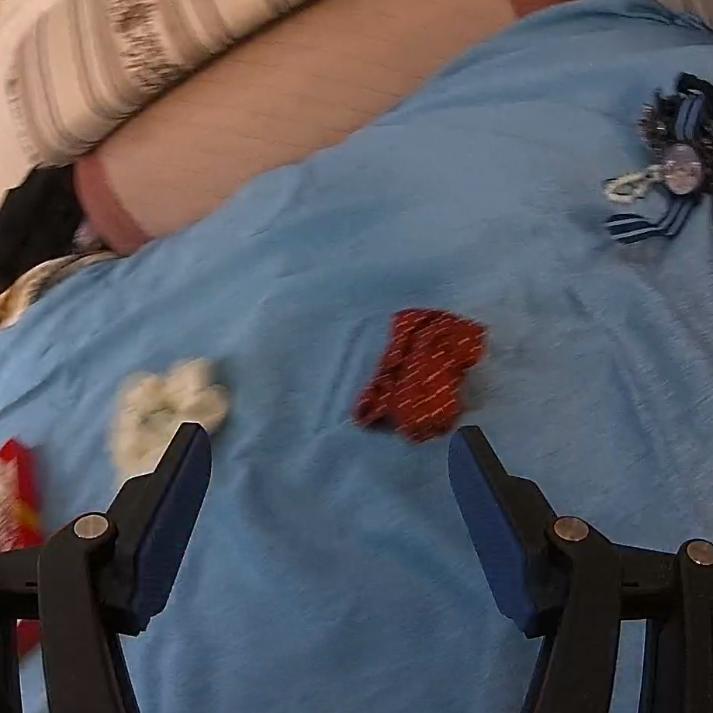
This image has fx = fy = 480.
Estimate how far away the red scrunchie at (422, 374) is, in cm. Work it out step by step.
Actual size ≈ 7.1 cm
Edges: (400, 434), (443, 310)
Size in the image = √((443 - 400)² + (434 - 310)²) = 131 px
Distance from the camera = focal length · actual size / size in the image = 480 · 7.1 / 131 = 26.0 cm
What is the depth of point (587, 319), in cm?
24.4
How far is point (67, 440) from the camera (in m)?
0.444
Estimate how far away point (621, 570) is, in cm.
6.0
